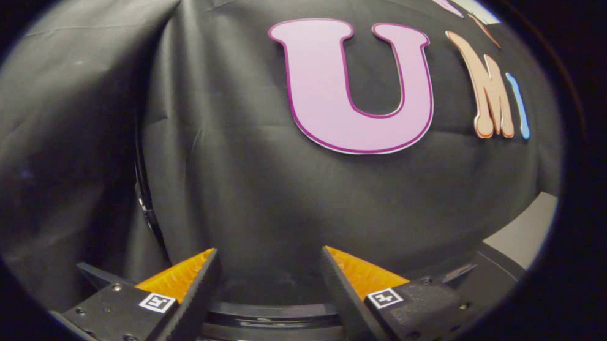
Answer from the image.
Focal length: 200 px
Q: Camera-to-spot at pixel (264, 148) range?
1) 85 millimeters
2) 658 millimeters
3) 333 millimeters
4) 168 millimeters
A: 3
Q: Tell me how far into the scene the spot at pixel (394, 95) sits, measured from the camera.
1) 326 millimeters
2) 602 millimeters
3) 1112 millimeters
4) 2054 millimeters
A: 1
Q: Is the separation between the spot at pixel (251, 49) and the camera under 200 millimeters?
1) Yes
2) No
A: 2
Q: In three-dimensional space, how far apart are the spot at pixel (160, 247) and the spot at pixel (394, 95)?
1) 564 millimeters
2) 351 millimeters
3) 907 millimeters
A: 1
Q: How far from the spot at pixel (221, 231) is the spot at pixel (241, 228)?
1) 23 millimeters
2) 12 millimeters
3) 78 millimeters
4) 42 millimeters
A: 4
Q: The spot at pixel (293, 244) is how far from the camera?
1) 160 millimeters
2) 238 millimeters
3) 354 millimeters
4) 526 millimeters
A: 3
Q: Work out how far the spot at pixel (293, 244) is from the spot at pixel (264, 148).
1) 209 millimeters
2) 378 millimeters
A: 1
